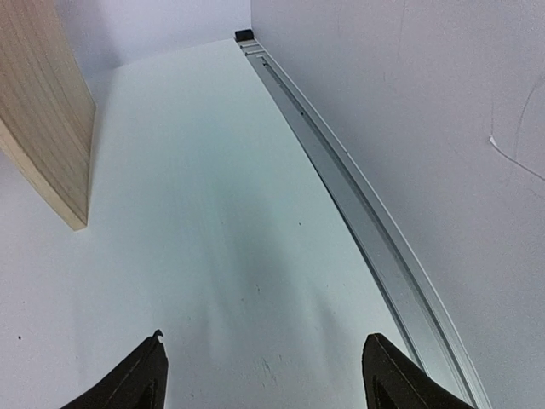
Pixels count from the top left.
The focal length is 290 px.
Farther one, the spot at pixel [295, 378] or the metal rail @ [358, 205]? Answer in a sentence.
It's the metal rail @ [358, 205].
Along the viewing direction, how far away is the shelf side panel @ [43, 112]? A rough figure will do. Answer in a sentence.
I'd say 18 cm.
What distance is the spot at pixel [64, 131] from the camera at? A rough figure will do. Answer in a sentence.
The spot at pixel [64, 131] sits about 22 cm away.
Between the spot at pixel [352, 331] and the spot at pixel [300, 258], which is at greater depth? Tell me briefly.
the spot at pixel [300, 258]
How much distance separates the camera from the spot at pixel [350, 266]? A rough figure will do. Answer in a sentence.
The depth is 21 cm.
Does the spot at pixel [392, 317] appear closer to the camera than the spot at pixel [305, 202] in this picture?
yes
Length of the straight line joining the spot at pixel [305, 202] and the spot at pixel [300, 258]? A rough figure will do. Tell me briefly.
Around 5 cm.
